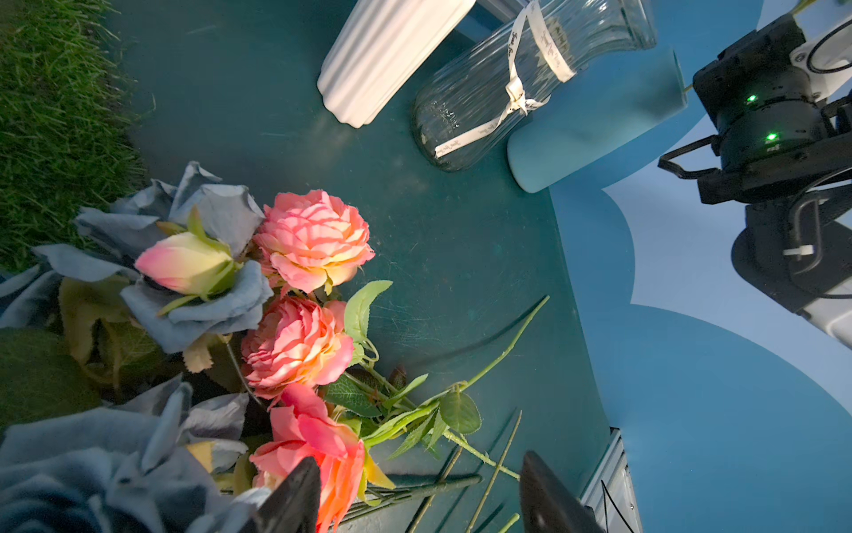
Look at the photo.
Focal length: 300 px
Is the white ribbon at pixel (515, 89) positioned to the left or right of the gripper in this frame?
Right.
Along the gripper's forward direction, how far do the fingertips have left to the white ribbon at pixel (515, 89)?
0.243 m.
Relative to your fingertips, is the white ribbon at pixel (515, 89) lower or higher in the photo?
Higher.
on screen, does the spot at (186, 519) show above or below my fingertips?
Below.
